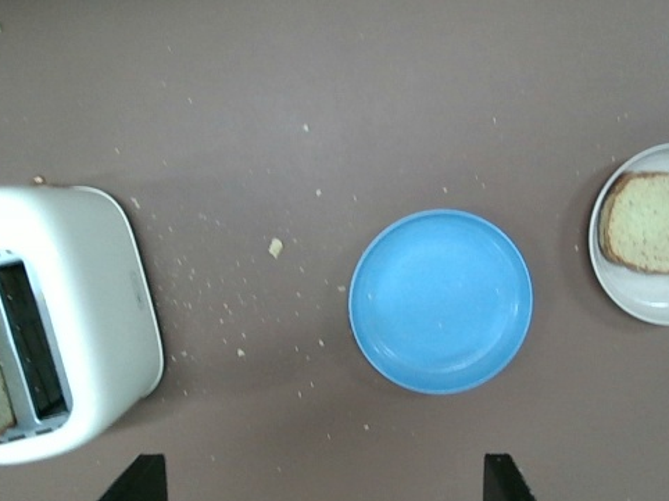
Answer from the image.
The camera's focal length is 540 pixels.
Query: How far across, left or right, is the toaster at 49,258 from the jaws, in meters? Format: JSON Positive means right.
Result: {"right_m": -0.235}
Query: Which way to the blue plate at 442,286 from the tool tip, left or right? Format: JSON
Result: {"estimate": "right"}
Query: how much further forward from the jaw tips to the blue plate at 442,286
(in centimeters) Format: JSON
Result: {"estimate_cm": 43.4}
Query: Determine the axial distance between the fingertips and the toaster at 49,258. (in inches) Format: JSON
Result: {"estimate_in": 10.2}
